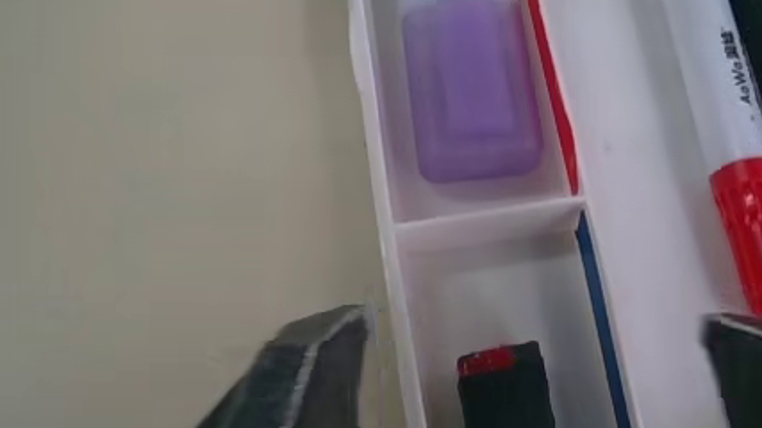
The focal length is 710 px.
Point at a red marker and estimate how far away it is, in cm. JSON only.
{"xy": [705, 41], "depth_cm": 15.1}
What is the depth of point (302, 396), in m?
0.072
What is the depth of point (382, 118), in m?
0.154
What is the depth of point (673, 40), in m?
0.162
